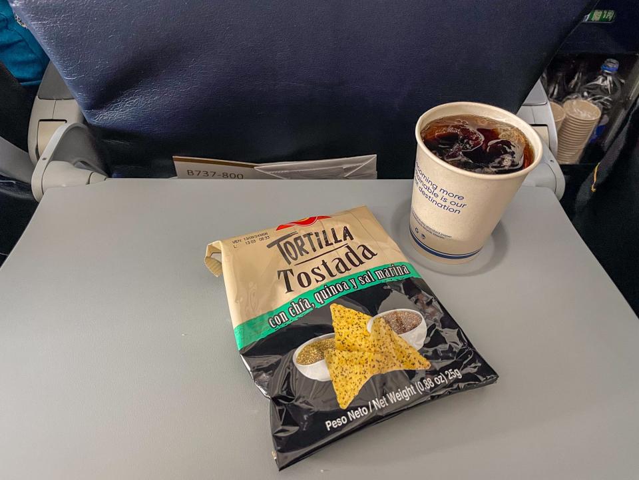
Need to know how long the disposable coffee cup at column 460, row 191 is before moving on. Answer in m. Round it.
approximately 0.10 meters
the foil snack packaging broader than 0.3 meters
no
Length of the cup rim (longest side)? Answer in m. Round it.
approximately 0.08 meters
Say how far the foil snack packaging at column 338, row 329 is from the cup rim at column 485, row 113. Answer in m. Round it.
approximately 0.16 meters
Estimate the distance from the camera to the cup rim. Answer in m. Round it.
approximately 0.36 meters
